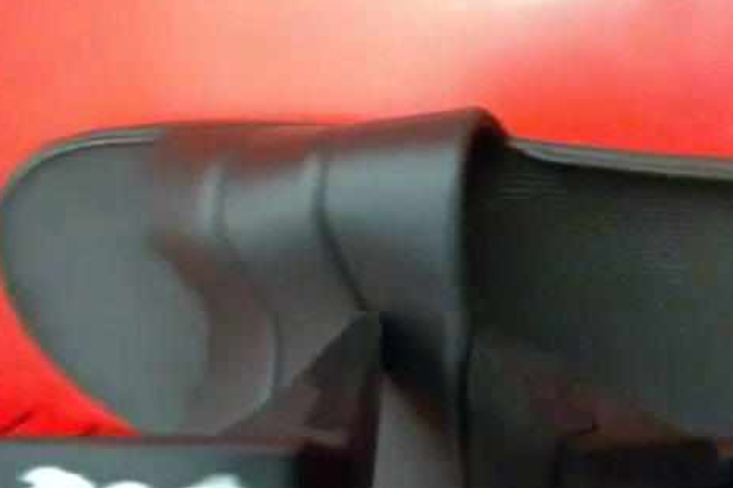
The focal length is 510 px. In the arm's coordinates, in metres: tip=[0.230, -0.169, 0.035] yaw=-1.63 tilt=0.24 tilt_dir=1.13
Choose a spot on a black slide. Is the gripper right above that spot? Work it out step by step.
Black slide: pixel (614, 294)
Spot straight below the gripper: (417, 331)
Offset right in the image ≈ 0.043 m
Offset up in the image ≈ 0.005 m
Image right, in the arm's axes = (cos(yaw), sin(yaw)) = (cos(-1.63), sin(-1.63)) = (-0.059, -0.998)
Image up, in the arm's axes = (-sin(yaw), cos(yaw)) = (0.998, -0.059)
Move = offset right × image right + offset up × image up = 0.043 × (-0.059, -0.998) + 0.005 × (0.998, -0.059) = (0.002, -0.043) m
Target = tip + move = (0.230, -0.169) + (0.002, -0.043) = (0.232, -0.212) m
Length of the move = √(0.002² + (-0.043)²) = 0.043 m
Lined up (within 0.02 m)? 0.043 ≥ 0.02, so no
